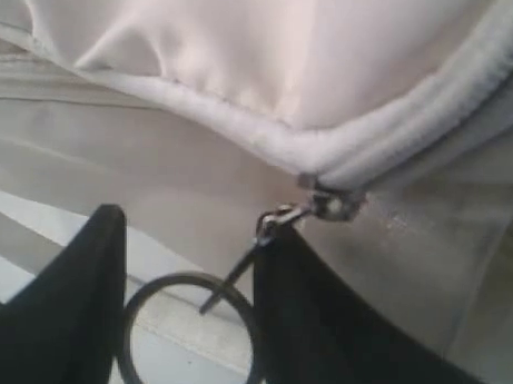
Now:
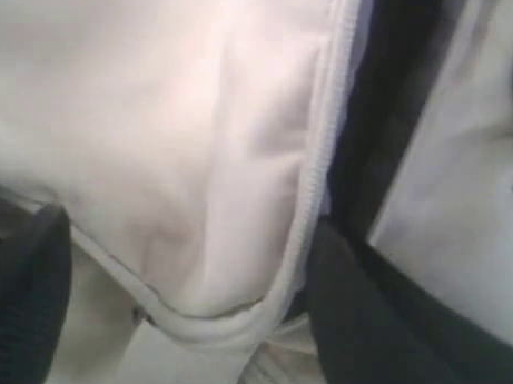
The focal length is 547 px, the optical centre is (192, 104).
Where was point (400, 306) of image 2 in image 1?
on the gripper
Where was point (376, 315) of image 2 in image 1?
on the gripper
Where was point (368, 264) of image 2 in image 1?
on the gripper
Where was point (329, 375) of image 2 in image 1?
on the gripper
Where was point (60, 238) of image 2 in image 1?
on the gripper
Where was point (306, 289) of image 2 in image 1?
on the gripper
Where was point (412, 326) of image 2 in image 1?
on the gripper
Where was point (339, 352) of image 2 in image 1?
on the gripper
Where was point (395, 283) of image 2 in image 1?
on the gripper
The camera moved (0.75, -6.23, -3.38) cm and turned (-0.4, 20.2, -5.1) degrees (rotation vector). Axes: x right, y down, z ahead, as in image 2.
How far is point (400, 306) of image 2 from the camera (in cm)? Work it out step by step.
In image 1: it moves with the camera, so can't triangulate
Depth by eye ≈ 8.2 cm
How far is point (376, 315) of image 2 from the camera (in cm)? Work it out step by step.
In image 1: it moves with the camera, so can't triangulate
Depth by eye ≈ 8.4 cm
